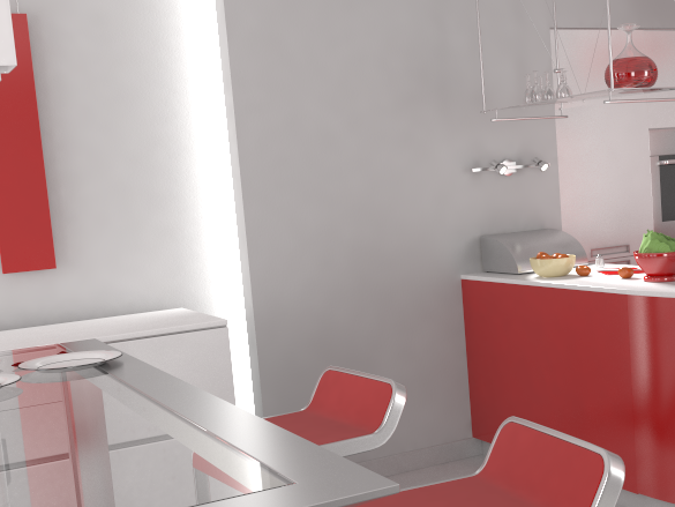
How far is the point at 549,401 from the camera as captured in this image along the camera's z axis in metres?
4.26

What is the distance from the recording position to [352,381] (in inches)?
106

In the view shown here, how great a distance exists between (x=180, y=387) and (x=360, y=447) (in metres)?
0.69

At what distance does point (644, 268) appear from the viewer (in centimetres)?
389

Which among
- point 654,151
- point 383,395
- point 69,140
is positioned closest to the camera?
point 383,395

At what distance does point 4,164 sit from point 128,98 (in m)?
0.58

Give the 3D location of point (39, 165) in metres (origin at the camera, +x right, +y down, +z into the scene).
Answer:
(-1.17, -0.34, 4.20)

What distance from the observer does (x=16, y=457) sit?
4.84 feet

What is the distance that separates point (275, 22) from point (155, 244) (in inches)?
42.1

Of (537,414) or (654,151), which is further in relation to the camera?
(654,151)

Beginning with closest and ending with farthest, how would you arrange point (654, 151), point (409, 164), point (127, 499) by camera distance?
1. point (127, 499)
2. point (409, 164)
3. point (654, 151)

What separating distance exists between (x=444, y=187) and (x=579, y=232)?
82cm

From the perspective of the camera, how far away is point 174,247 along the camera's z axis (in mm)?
4486

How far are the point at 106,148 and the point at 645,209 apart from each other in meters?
2.74

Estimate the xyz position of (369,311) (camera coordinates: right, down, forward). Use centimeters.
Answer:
(15, 26, 464)

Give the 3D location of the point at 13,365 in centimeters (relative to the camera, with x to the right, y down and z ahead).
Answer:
(-71, 25, 232)

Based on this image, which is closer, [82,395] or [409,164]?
[82,395]

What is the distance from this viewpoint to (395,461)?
469 cm

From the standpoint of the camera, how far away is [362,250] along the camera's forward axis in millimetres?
4620

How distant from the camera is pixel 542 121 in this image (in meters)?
5.00

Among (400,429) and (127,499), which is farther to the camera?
(400,429)

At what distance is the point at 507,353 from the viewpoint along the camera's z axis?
453 centimetres

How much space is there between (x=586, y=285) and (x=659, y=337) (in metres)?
0.43
